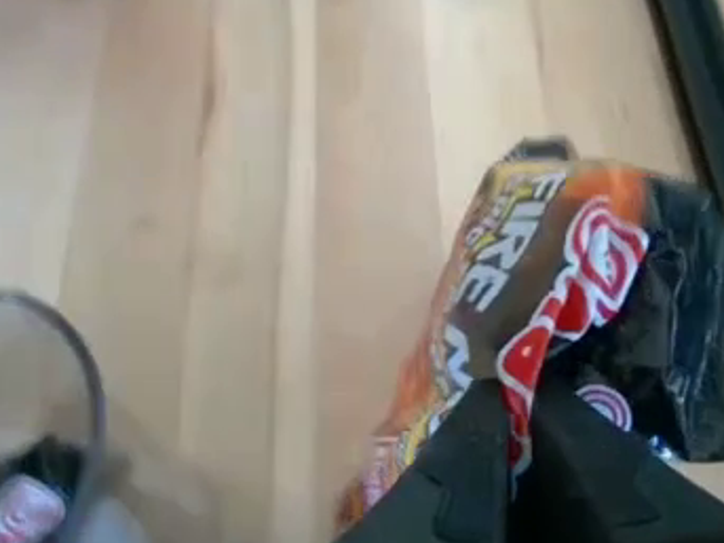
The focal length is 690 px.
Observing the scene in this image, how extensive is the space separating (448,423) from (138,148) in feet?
0.77

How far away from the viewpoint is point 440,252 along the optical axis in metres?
0.25

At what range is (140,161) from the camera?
28.5 centimetres

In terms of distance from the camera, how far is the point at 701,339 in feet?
0.36

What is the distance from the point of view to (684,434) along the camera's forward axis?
10.7 cm

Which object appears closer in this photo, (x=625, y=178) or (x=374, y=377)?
(x=625, y=178)

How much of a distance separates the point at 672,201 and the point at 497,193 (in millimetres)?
32

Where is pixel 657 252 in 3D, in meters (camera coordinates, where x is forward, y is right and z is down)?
(0.111, 0.050, -0.003)

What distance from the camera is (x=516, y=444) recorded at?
0.286 feet

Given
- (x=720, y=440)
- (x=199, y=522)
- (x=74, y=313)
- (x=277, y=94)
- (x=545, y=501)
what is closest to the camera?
(x=545, y=501)

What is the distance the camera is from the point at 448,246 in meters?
0.25

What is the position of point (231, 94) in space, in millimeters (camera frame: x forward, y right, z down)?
(297, -54, -74)

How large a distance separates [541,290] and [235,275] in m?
0.17

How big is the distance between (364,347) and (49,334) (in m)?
0.11

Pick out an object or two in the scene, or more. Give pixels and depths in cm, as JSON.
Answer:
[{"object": "dark Fire packet", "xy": [568, 336], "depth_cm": 10.0}]

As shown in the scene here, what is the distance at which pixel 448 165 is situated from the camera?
0.27m

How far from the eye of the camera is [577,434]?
80 millimetres

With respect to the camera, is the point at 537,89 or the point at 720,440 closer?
the point at 720,440
